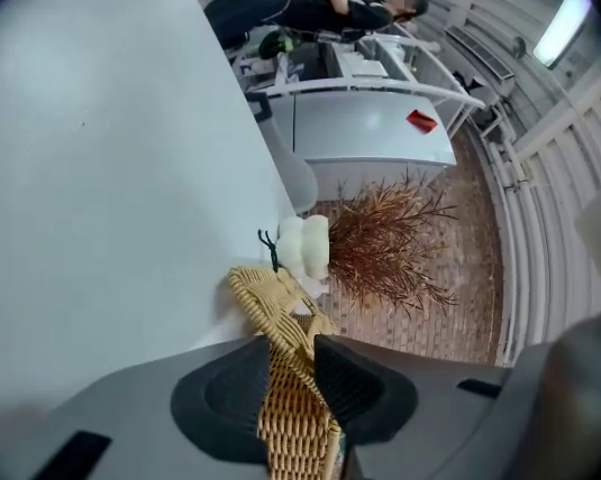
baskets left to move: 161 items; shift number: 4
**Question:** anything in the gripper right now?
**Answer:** Yes, a tan woven wicker item is between the black fingertips.

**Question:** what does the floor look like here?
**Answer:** It's brownish with a brick or plank-like pattern.

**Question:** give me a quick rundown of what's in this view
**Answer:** A gripper with black fingertips is at a tan woven wicker item, next to a white rounded object and a bunch of reddish-brown dry twigs. A big plain white surface fills the left side, and a small red item sits on another white surface further back. Part of a person in dark clothes shows at the top, with white railings and ridged white panels on the right.

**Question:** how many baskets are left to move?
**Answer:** 161 items

**Question:** Distance of pixel <309, 230> from the lens, in millimetres? Return JSON.
**Answer:** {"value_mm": 257}

